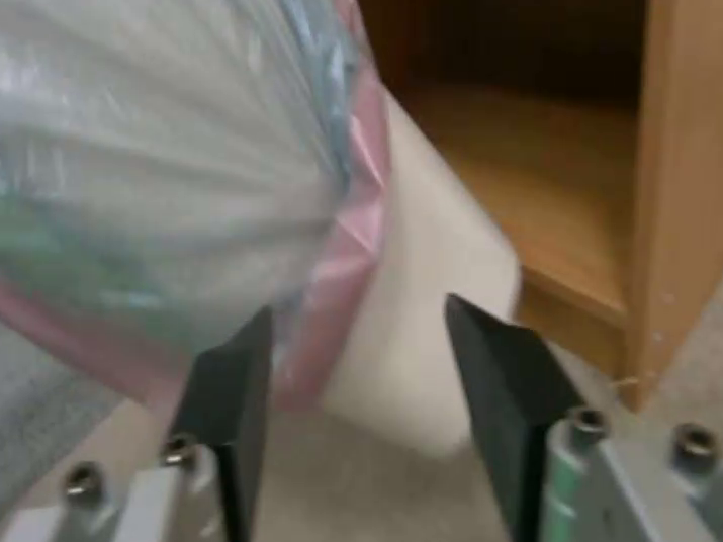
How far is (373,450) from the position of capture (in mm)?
447

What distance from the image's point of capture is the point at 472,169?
1.753 feet

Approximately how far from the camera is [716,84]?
375 millimetres

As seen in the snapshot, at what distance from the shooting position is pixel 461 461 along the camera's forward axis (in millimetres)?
418

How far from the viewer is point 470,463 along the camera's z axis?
1.362 ft

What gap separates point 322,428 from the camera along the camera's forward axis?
18.61 inches
